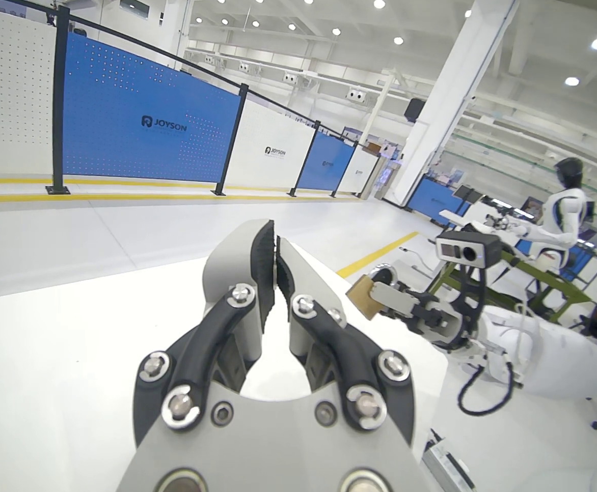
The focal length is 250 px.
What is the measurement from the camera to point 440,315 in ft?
0.906

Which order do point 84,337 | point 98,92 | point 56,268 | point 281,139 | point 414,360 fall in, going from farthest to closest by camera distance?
point 281,139
point 98,92
point 56,268
point 414,360
point 84,337

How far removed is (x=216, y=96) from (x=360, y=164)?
3243mm

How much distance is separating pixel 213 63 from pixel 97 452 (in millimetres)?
8082

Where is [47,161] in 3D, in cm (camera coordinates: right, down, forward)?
(-167.4, -56.5, 141.4)

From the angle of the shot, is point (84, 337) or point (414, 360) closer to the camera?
point (84, 337)

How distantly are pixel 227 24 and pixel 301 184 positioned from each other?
18.872 ft

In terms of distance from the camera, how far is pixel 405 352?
610 millimetres

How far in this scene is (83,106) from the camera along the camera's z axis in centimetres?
140.7

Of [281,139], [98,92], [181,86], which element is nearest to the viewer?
[98,92]

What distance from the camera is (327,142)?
3.643 metres

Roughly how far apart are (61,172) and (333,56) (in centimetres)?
651.2

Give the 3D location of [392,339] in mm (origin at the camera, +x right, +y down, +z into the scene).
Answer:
(242, 241, 638)

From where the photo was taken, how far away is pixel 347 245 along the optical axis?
284.7cm

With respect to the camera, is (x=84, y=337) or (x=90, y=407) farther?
(x=84, y=337)

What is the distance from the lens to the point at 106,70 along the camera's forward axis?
140.2cm

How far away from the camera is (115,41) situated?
1.434 meters

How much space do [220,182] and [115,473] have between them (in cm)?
265.4

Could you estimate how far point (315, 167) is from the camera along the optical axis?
3.782m

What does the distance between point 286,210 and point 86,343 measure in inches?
106.50

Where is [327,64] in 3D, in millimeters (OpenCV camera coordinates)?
(727, -4511, 5903)

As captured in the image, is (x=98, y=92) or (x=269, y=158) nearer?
(x=98, y=92)

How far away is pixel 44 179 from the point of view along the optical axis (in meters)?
1.456
